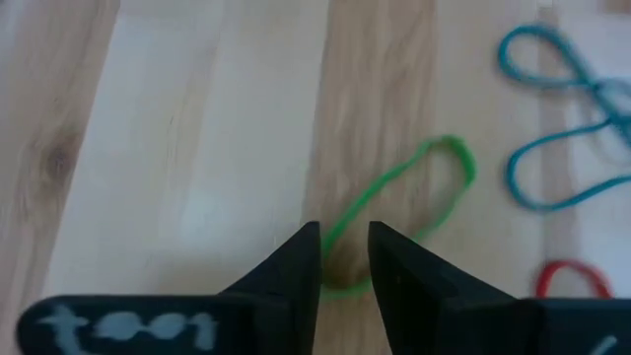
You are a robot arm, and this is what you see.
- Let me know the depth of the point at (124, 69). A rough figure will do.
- roughly 0.13 m
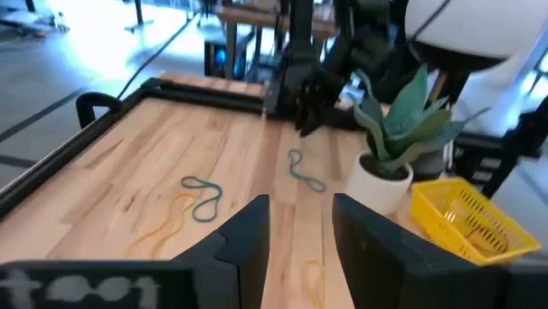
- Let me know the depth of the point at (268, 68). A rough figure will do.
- roughly 2.97 m
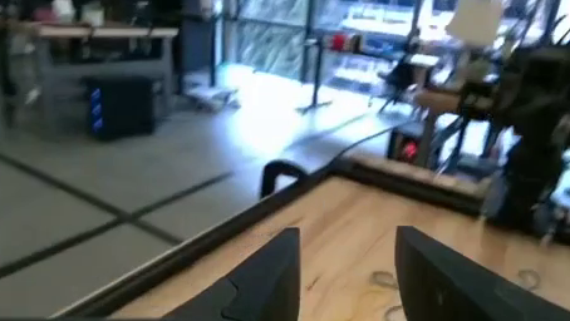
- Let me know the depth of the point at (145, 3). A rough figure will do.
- roughly 4.02 m
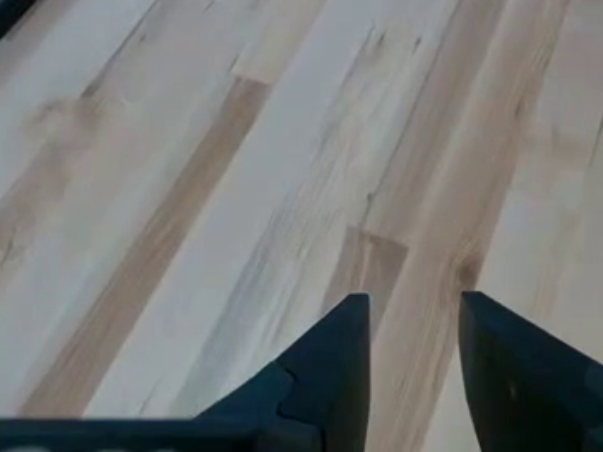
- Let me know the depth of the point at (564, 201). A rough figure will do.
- roughly 0.33 m
